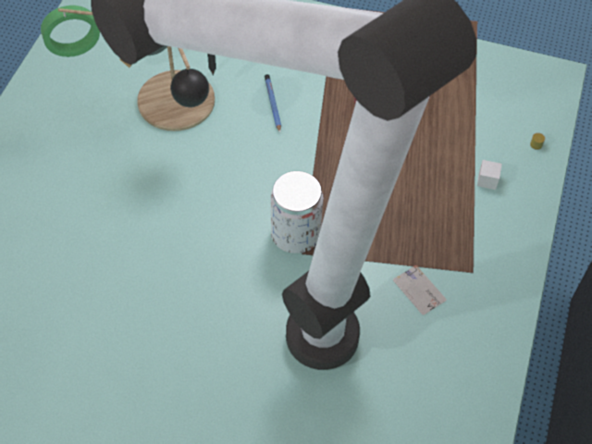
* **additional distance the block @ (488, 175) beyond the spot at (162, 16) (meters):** 0.63
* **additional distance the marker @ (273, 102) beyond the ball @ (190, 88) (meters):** 0.25
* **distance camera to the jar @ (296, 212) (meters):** 1.58
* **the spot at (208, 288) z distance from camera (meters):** 1.65
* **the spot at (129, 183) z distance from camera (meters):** 1.77
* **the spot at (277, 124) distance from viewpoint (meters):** 1.84
